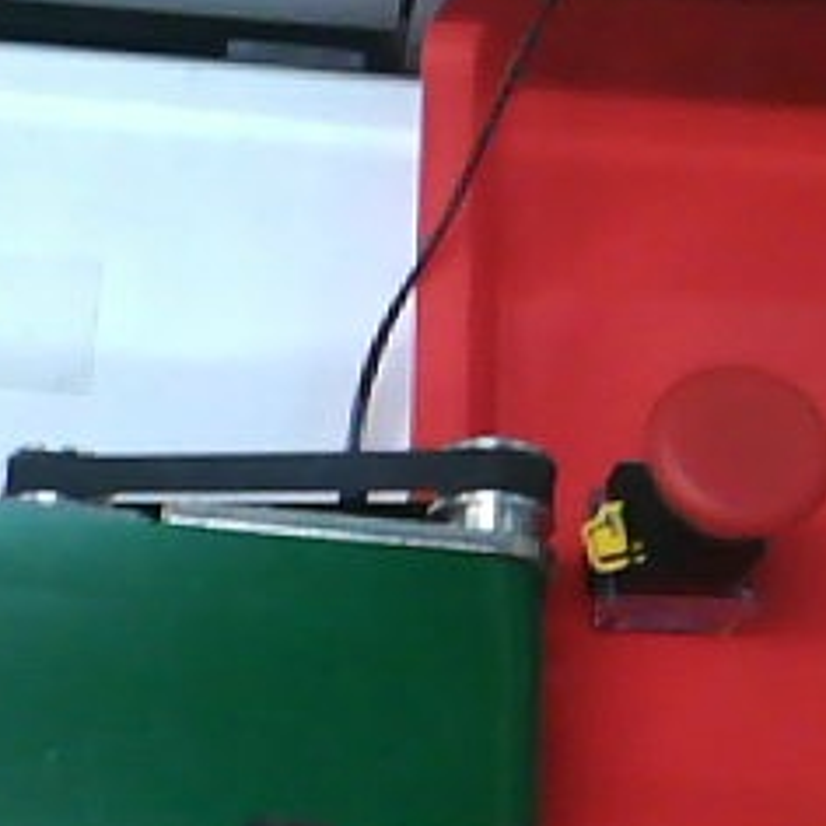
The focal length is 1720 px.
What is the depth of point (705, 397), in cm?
35.0
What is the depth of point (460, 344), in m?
0.406
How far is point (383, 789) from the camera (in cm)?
32.2
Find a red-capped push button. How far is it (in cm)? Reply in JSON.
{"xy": [740, 446], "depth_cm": 34.5}
